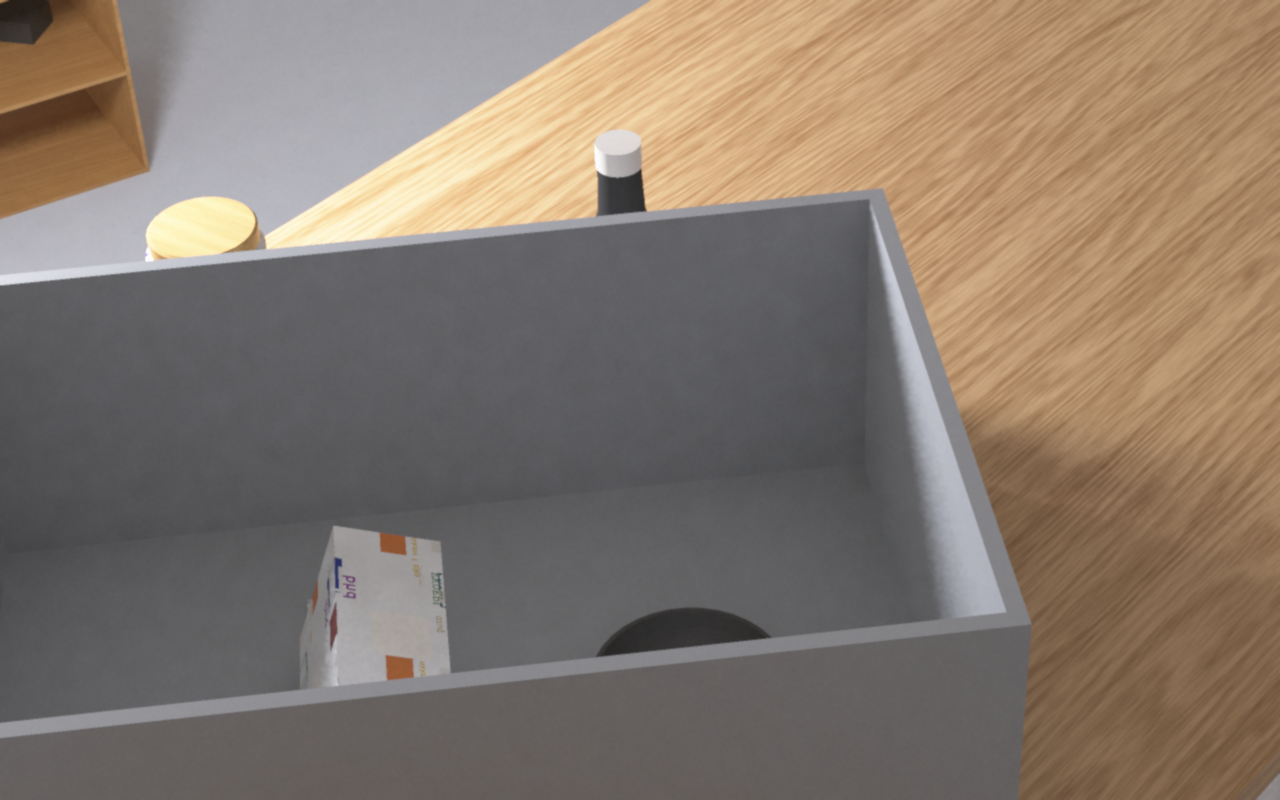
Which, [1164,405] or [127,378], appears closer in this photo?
[127,378]

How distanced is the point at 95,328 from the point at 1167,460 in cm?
71.7

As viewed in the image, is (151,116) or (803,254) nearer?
(803,254)

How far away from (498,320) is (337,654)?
275 mm

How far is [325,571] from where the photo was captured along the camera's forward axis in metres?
1.514

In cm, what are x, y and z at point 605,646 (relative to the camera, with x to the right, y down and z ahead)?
(-2.1, 15.1, 153.6)

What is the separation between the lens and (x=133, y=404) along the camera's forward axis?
5.286ft

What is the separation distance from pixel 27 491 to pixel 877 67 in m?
0.836

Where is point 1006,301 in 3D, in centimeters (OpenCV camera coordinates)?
(27.0, -7.3, 185.4)

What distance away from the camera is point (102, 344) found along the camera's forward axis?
5.181ft

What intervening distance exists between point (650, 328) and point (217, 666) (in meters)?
0.349

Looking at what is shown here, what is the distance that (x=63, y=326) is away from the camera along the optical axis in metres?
1.567

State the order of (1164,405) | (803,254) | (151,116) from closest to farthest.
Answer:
1. (803,254)
2. (1164,405)
3. (151,116)

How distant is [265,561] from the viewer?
1.660 metres

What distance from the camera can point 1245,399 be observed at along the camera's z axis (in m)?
1.754

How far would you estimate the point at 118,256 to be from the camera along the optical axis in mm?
3218

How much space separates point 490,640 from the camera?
1593 mm

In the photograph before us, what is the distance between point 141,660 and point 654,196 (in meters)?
0.603

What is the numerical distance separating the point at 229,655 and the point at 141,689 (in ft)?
0.193

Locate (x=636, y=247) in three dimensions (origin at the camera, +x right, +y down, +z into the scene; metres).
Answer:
(-0.002, -0.096, 1.580)

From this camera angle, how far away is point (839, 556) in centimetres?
164.0

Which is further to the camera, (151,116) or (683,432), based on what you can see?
(151,116)

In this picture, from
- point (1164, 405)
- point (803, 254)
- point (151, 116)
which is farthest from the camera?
point (151, 116)
